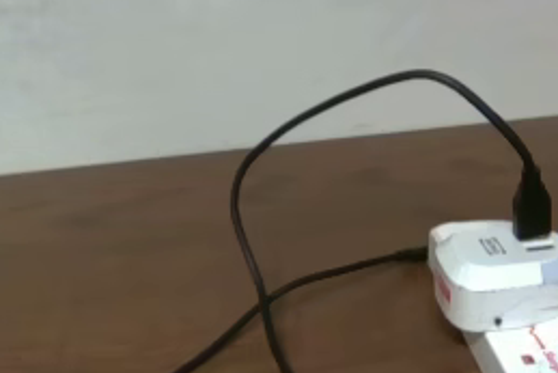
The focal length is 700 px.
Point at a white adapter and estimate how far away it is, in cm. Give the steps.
Position in the image: (509, 281)
Edge pixels: (508, 224), (514, 327)
Apparent span = sqrt((514 - 508)**2 + (327 - 224)**2) = 103 px
Real span ~ 5.1 cm
Distance from the camera = focal length * real span / apparent span = 700 * 5.1 / 103 = 34.7 cm
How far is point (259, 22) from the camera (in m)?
0.557
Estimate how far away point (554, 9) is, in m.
0.552
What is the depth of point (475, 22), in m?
0.557
